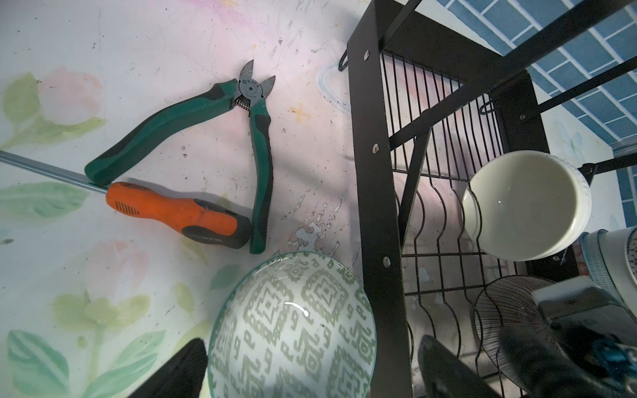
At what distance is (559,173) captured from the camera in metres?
0.21

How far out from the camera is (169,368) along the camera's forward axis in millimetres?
76

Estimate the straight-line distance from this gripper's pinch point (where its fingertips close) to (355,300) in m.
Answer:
0.10

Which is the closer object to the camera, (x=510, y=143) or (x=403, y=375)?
(x=403, y=375)

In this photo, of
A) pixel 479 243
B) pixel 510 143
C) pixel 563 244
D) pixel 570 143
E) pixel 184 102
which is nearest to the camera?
pixel 184 102

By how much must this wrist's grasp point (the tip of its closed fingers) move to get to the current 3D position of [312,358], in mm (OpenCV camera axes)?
(3, 63, 100)

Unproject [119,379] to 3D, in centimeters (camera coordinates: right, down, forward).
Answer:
(-13.4, 10.6, 15.6)

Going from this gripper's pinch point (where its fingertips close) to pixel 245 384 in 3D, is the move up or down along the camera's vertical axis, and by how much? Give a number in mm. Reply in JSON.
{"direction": "down", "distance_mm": 62}

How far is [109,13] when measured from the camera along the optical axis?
19.7 cm

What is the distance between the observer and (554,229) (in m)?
0.22

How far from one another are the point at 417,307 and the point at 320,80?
0.28 metres

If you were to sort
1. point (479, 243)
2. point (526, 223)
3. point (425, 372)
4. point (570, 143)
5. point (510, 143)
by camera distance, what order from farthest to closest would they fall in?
point (570, 143) > point (510, 143) > point (479, 243) > point (526, 223) > point (425, 372)

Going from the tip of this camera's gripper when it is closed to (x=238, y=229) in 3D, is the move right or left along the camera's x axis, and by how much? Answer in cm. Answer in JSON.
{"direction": "left", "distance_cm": 5.5}

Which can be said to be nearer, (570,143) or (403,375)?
(403,375)

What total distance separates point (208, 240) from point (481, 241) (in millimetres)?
318

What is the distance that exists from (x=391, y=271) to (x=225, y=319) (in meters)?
0.13

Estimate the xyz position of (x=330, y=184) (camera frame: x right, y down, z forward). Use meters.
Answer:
(0.023, -0.033, 0.247)

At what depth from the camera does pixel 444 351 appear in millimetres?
79

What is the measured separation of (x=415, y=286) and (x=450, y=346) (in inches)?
3.19

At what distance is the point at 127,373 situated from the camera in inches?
6.22

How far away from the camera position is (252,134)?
0.685 feet

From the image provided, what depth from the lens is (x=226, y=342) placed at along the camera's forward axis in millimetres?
153

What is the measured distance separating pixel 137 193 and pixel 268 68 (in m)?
0.18

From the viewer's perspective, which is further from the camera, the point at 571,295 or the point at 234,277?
the point at 234,277

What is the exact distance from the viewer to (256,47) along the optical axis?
9.63 inches

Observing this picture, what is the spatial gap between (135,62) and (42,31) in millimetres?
61

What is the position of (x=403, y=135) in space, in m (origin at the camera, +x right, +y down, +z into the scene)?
(0.075, -0.061, 0.180)
